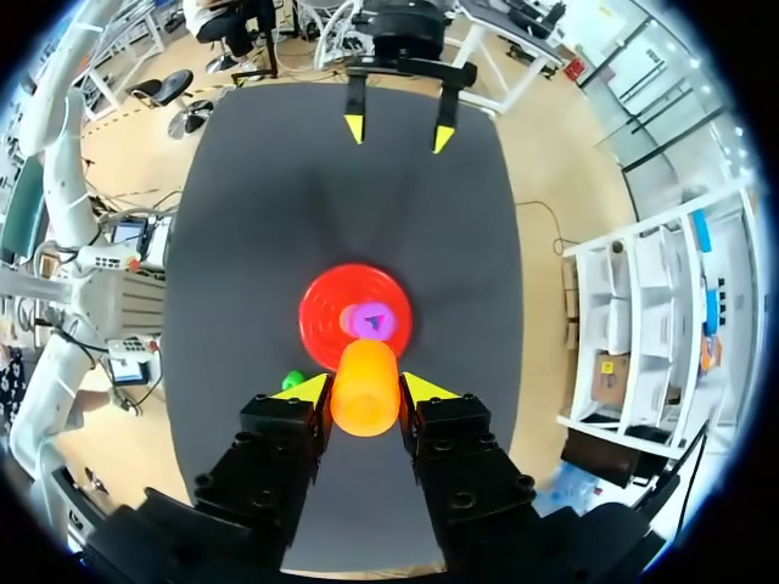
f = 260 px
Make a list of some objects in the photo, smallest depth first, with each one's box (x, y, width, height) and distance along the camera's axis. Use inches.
1. purple cup: [349, 302, 48, 39], 10.8 in
2. green toy: [281, 370, 25, 21], 13.4 in
3. red plate: [298, 264, 115, 107], 14.9 in
4. cardboard box: [566, 322, 13, 28], 47.8 in
5. cardboard box: [565, 291, 14, 29], 49.1 in
6. cardboard box: [561, 259, 17, 32], 49.7 in

